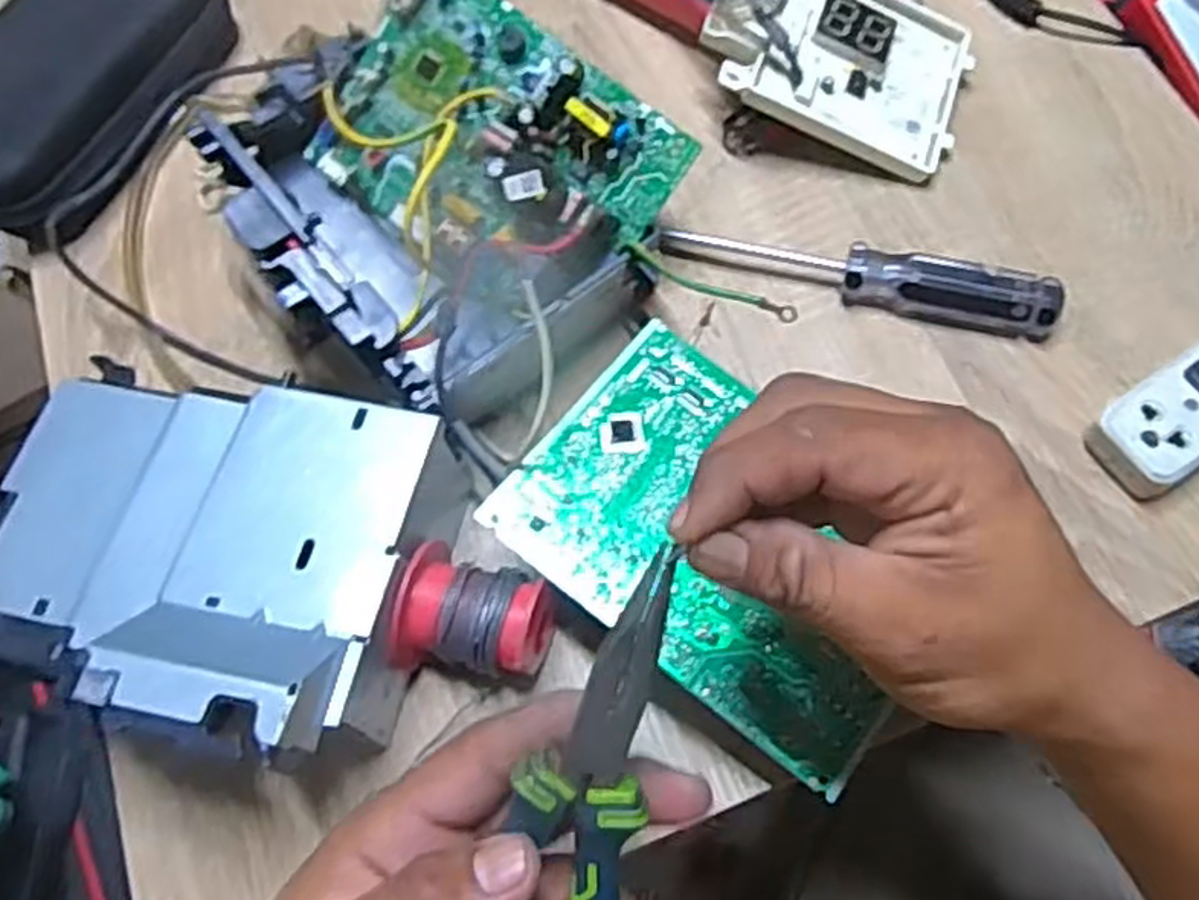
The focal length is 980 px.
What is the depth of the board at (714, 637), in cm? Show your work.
Edges: (552, 427), (891, 707)
Actual span across the view ≈ 17.6 cm
Apparent span = √((891 − 552)² + (707 − 427)²) = 440 px
Depth = focal length × actual span ÷ apparent span = 980 × 17.6 ÷ 440 = 39.2 cm
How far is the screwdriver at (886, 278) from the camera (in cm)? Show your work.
Edges: (658, 232), (1060, 314)
Actual span across the view ≈ 20.0 cm
Apparent span = √((1060 − 658)² + (314 − 232)²) = 410 px
Depth = focal length × actual span ÷ apparent span = 980 × 20.0 ÷ 410 = 47.8 cm
